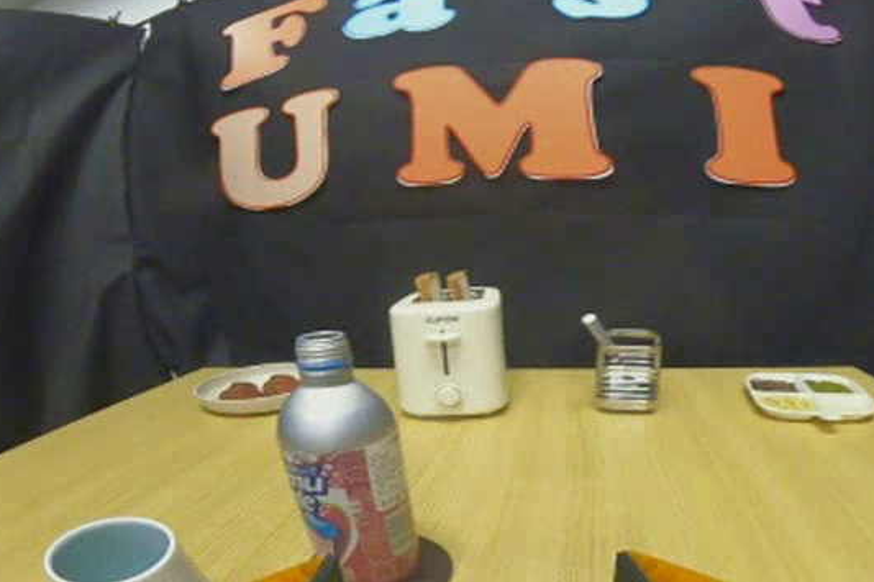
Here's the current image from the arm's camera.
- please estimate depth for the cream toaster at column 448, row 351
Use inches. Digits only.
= 23.9
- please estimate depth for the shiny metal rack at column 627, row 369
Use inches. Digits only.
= 24.8
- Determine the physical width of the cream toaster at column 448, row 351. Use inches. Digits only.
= 5.2
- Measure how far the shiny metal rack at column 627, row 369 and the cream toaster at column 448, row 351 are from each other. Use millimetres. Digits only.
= 222
